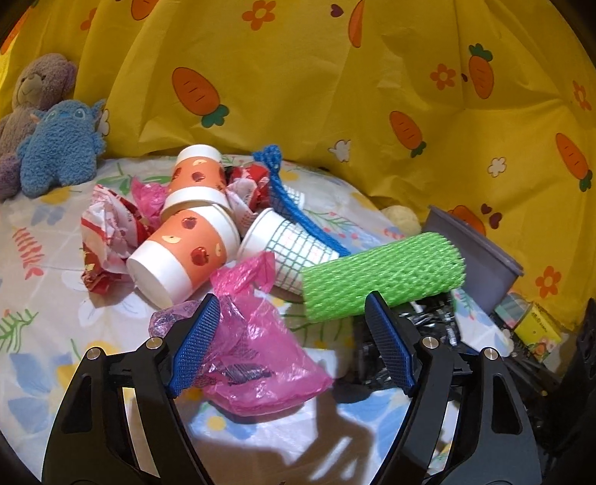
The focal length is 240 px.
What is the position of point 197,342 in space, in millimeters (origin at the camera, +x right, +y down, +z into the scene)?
(-41, 41, 83)

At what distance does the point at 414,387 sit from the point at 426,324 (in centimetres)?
8.5

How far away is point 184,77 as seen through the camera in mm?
351

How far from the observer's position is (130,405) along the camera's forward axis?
0.089 meters

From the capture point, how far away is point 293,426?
116 mm

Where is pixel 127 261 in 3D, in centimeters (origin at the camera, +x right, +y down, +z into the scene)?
(-12.6, 1.5, 13.8)

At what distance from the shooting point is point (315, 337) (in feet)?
0.608

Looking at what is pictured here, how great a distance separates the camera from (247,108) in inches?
17.07

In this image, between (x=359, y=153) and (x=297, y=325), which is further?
(x=359, y=153)

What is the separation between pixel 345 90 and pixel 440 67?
1.137 feet

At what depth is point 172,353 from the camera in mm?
68

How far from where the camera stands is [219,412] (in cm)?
11.1

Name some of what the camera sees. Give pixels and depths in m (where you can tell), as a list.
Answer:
- yellow carrot-print curtain (334, 70): 0.356 m
- blue net (288, 200)
- pink plastic bag (257, 350): 0.115 m
- floral sheet (39, 338)
- blue plush toy (47, 128)
- green-checked cup (292, 246): 0.193 m

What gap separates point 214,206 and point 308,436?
0.189 meters

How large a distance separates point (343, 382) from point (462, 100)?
79.4cm

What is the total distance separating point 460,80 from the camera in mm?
424

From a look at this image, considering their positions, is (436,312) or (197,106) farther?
(197,106)

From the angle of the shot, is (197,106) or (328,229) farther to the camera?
(197,106)
